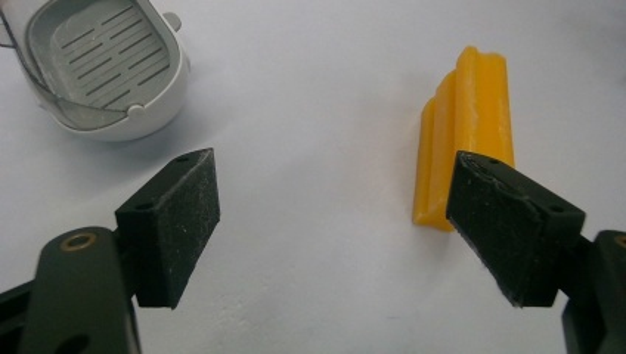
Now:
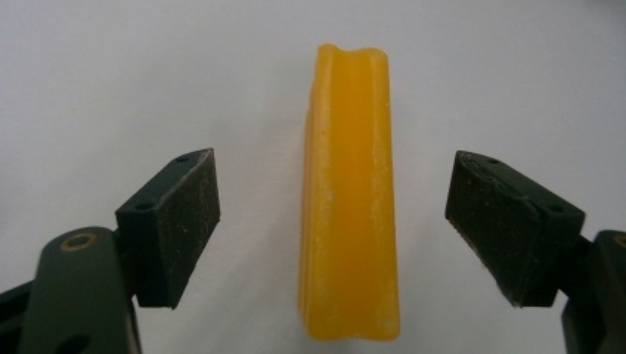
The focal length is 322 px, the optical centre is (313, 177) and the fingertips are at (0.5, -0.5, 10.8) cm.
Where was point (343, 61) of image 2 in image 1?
[480, 58]
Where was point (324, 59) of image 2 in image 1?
[468, 57]
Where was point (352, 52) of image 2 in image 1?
[484, 54]
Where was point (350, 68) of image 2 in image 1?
[484, 62]
